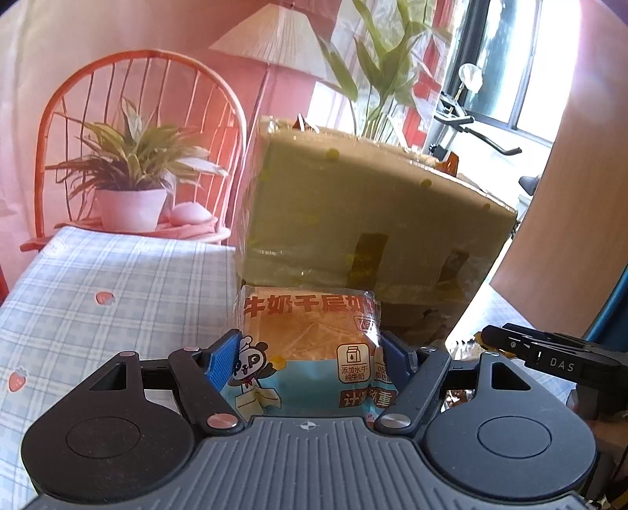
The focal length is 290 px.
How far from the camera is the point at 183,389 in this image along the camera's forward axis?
7.1 cm

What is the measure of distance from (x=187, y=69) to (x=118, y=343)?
0.420 m

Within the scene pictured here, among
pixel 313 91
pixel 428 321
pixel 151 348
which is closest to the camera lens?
pixel 151 348

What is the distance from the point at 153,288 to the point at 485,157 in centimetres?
160.0

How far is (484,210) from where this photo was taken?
259 millimetres

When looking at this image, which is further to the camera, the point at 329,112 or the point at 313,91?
the point at 329,112

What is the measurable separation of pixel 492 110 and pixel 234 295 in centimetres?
184.8

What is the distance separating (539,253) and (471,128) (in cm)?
115.5

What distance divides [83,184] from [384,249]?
0.493m

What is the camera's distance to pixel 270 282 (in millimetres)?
266

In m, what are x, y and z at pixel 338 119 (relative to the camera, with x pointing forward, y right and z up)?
(0.569, 0.066, 0.311)

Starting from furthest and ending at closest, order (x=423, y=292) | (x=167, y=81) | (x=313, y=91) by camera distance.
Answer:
(x=313, y=91), (x=167, y=81), (x=423, y=292)

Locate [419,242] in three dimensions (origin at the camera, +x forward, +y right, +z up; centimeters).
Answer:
(26.8, 10.8, 2.2)

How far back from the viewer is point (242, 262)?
10.11 inches

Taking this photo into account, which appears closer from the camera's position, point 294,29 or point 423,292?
point 423,292

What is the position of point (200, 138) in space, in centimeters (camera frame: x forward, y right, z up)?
(45.7, -19.0, 22.4)

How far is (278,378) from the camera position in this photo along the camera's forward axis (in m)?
0.120

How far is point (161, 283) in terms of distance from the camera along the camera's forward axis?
346 mm

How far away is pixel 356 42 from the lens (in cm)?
47.1

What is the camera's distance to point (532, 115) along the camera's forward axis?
3.538 feet

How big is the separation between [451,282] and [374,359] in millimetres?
226

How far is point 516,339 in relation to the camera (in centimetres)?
19.4

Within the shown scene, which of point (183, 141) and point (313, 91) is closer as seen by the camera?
point (183, 141)
